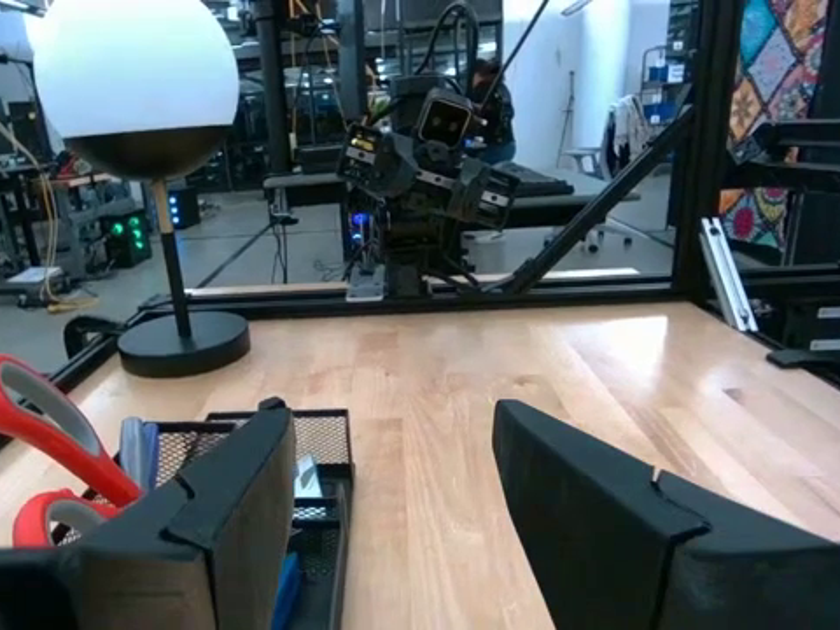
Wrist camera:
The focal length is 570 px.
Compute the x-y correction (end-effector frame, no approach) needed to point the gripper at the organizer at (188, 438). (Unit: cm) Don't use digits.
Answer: left by nine centimetres and down by ten centimetres
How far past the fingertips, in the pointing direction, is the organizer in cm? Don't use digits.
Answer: sixteen centimetres
